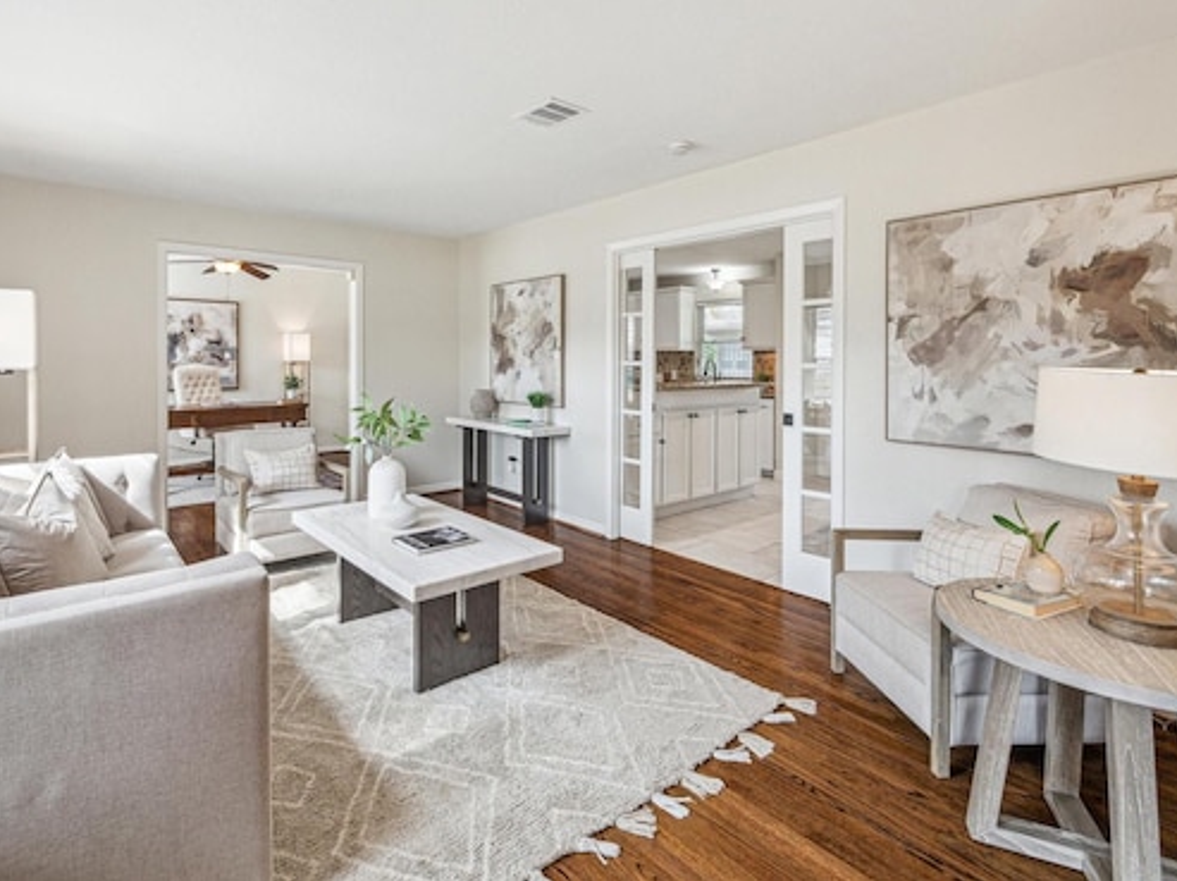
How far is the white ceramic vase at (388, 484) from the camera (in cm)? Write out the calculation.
Edge pixels: (384, 455), (384, 520)
Real size ≈ 31.3 cm
Size in pixels = 520 - 455 = 65 px
Focal length ≈ 630 px
Distance = focal length × real size / size in pixels = 630 × 31.3 / 65 = 303.4 cm
